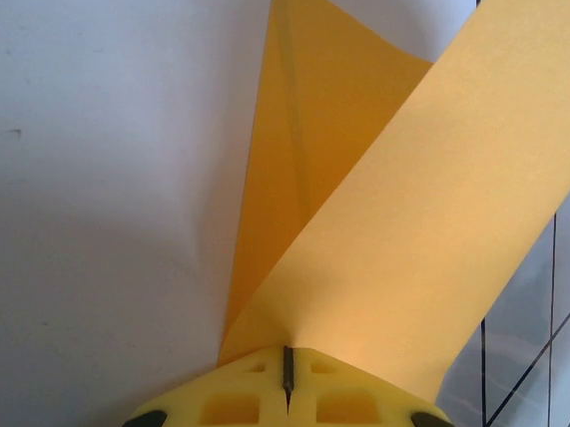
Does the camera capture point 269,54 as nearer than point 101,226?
No

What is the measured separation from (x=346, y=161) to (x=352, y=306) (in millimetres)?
39

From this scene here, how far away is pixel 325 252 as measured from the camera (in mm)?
95

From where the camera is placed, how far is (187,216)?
76mm

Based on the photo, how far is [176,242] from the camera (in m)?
0.075

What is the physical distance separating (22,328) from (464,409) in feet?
0.580

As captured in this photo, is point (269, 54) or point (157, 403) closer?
point (157, 403)

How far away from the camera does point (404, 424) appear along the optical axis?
59mm

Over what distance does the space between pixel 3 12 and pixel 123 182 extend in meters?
0.028

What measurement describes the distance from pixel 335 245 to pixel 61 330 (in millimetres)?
60

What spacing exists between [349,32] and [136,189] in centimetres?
6.9

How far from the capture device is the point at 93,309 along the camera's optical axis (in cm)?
6.6

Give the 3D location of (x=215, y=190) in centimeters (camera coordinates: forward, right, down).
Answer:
(8.0, -1.4, -0.5)

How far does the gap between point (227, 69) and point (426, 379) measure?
127 millimetres

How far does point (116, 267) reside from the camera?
0.068m

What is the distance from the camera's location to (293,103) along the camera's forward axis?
92 mm

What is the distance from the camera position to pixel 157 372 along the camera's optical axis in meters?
0.075

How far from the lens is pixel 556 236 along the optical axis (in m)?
0.238

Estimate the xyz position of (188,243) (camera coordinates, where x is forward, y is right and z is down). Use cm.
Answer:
(7.7, -1.9, 0.6)

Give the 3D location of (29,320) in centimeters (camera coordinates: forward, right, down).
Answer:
(6.0, -4.0, 1.7)
